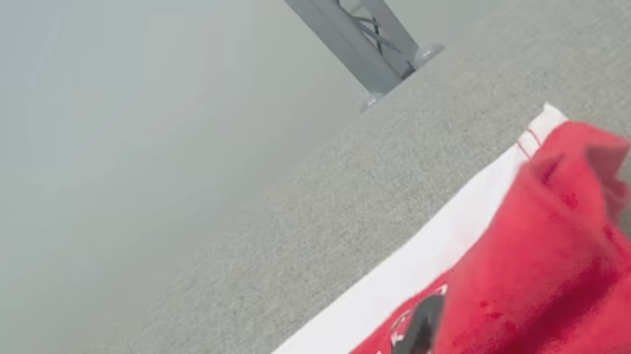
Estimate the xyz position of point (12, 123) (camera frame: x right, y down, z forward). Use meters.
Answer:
(-0.284, -0.047, 0.646)

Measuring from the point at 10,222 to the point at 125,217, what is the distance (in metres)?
0.114

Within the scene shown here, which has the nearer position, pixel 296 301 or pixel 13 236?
pixel 296 301

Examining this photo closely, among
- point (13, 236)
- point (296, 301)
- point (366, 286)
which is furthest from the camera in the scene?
point (13, 236)

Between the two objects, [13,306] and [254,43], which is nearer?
[254,43]

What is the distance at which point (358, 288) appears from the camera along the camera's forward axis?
208mm

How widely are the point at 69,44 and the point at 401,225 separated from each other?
473mm

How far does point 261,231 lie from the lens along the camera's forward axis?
0.325 metres

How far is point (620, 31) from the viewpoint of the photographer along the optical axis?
0.215 metres

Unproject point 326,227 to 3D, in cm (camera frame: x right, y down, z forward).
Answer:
(0.5, 2.3, 27.4)

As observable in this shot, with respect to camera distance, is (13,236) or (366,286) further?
(13,236)

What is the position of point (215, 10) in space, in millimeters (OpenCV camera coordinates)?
(-87, -152, 598)

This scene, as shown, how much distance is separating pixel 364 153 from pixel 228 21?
342 mm

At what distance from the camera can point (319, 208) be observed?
29.5cm

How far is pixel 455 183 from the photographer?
0.223 metres

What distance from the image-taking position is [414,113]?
0.963 ft

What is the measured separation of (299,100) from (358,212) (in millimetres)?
399

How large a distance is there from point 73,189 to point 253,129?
199 millimetres

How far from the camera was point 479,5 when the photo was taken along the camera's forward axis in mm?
607

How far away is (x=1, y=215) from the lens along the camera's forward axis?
0.699m

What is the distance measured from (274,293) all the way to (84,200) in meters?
0.483

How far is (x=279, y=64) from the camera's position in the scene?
0.627 m

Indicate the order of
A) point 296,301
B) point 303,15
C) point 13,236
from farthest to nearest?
point 13,236 > point 303,15 > point 296,301
